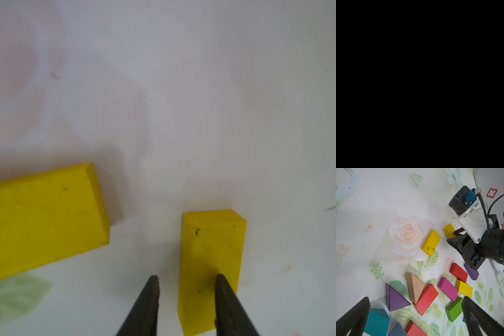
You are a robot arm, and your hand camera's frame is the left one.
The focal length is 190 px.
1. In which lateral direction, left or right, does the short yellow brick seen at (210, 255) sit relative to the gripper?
right
